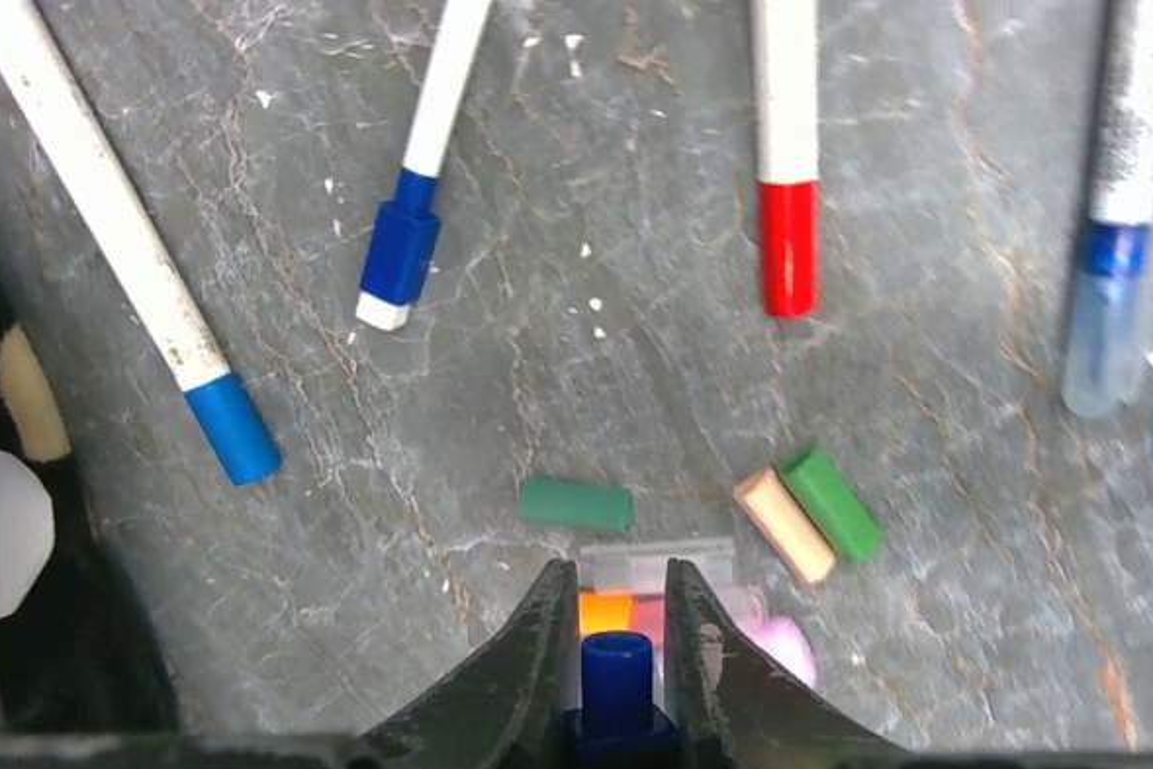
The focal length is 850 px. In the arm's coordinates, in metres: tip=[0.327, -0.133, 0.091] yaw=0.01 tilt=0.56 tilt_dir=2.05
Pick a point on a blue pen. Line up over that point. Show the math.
Blue pen: at (1108, 229)
Spot straight below the gripper: (712, 428)
Gap right in the picture ≈ 0.084 m
Gap up in the picture ≈ 0.054 m
Picture right, in the arm's axes = (cos(yaw), sin(yaw)) = (cos(0.01), sin(0.01)) = (1.000, 0.010)
Picture up, in the arm's axes = (-sin(yaw), cos(yaw)) = (-0.010, 1.000)
Move = gap right * picture right + gap up * picture up = 0.084 * (1.000, 0.010) + 0.054 * (-0.010, 1.000) = (0.083, 0.055) m
Target = tip + move = (0.327, -0.133) + (0.083, 0.055) = (0.410, -0.078) m
Distance to move = sqrt(0.083^2 + 0.055^2) = 0.100 m
Lined up already (within 0.02 m)? 0.100 >= 0.02, so no
